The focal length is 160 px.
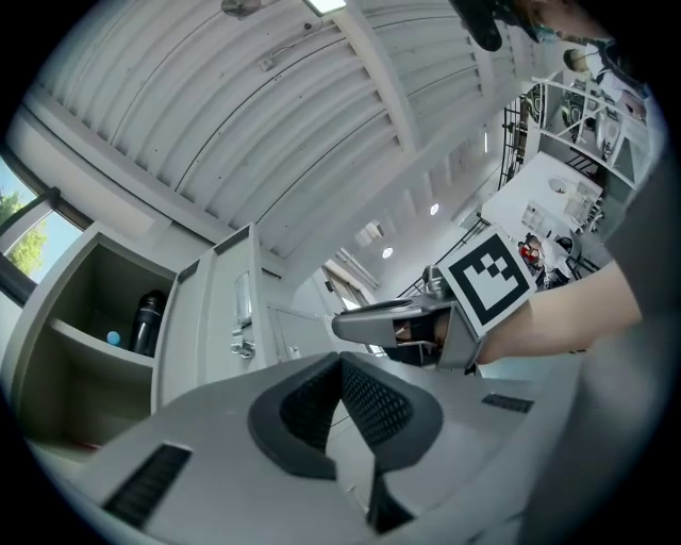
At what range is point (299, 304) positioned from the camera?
1.603 meters

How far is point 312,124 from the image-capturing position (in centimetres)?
99.1

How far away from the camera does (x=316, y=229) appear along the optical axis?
5.364ft

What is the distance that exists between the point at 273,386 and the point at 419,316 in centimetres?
11.4

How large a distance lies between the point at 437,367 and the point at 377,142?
1774 millimetres

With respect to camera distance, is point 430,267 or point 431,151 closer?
point 430,267

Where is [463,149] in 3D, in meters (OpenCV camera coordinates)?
(5.163, -4.958, 4.714)

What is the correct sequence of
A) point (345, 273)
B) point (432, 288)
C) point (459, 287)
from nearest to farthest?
1. point (459, 287)
2. point (432, 288)
3. point (345, 273)

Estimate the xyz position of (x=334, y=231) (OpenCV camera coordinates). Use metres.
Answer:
(-0.038, -0.352, 1.480)

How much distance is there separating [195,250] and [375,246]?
5680 millimetres

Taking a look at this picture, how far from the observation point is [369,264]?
6.350 m

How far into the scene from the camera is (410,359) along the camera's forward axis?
17.4cm

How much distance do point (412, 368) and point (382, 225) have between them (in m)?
5.931

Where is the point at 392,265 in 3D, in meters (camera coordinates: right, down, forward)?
(2.367, -0.153, 6.907)

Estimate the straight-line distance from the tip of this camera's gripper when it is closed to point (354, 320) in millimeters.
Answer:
42

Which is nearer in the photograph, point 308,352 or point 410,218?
point 308,352

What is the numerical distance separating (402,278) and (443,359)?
22.753ft

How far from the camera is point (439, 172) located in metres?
5.128

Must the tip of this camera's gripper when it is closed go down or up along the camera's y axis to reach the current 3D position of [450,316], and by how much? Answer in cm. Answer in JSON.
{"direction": "up", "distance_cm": 1.9}

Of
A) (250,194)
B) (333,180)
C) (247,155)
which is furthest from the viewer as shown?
(333,180)

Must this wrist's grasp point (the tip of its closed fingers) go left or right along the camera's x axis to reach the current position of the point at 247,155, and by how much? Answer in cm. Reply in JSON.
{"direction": "left", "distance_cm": 69.4}

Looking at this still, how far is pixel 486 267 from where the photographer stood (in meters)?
0.092

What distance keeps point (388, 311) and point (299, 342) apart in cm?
48.7

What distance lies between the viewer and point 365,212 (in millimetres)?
1465

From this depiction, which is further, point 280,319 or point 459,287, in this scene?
point 280,319

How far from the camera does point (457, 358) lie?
96mm

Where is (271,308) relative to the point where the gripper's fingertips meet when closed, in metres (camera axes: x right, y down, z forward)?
(-0.250, 0.089, 0.438)
